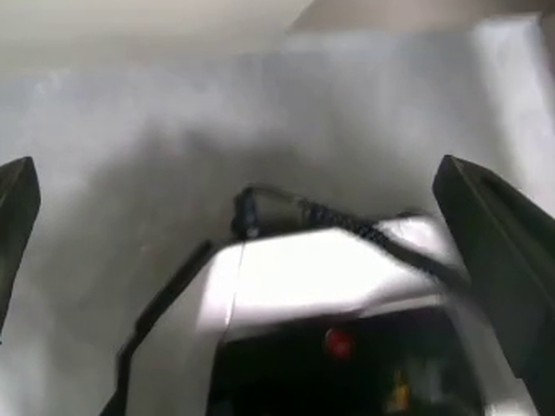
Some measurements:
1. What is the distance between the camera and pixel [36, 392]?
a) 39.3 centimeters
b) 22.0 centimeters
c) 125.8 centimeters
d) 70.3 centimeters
d
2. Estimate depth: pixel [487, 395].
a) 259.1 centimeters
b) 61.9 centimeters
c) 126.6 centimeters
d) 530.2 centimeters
b
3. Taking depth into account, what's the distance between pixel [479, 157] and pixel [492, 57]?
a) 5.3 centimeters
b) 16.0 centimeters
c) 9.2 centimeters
b
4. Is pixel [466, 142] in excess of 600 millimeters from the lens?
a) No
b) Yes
b
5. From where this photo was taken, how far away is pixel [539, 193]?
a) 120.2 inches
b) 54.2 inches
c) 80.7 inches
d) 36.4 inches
d
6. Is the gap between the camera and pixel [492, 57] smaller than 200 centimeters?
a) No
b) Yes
b
